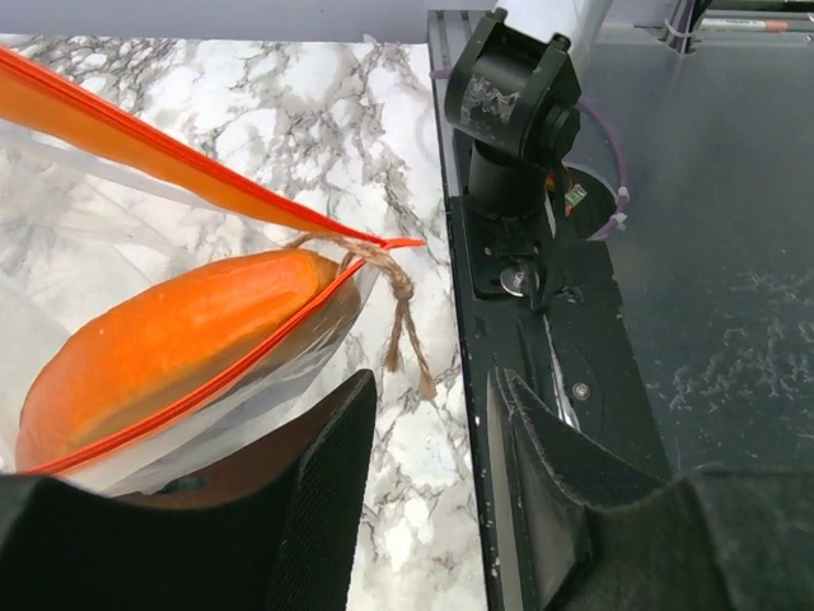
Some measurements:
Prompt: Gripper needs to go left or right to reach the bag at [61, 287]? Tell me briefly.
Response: Confirmed: left.

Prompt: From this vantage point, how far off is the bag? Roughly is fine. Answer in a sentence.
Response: I'd say 40 centimetres.

